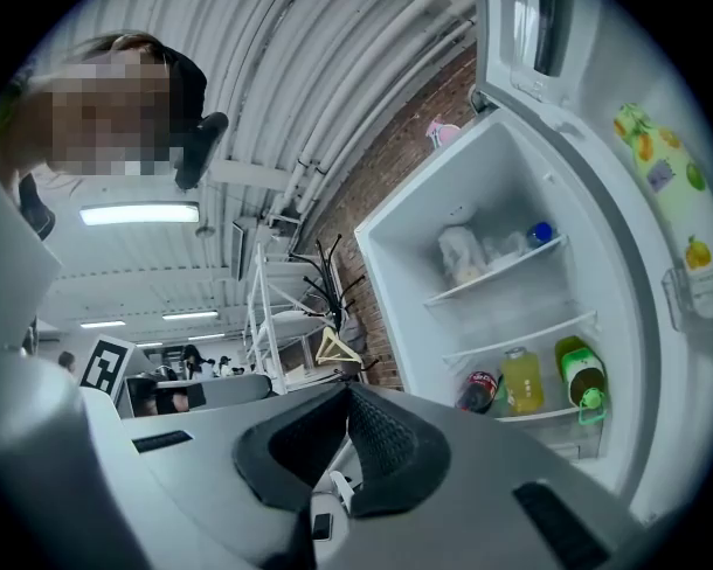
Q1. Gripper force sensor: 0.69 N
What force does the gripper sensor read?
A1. The gripper force sensor reads 0.69 N.

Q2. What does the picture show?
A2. A wide-angle gripper view of an open white fridge with a few bottles inside, in a large room with a brick wall and a person whose face is blurred.

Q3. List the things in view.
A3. Fridge, bottles, clear plastic bag, coat rack, hanger, white shelving, ceiling lights, black-and-white marker, people, gripper

Q4. What depth does the camera see the fridge at (x=490, y=179) at? Round it.
A4. 36 centimeters.

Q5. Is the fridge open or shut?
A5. Open

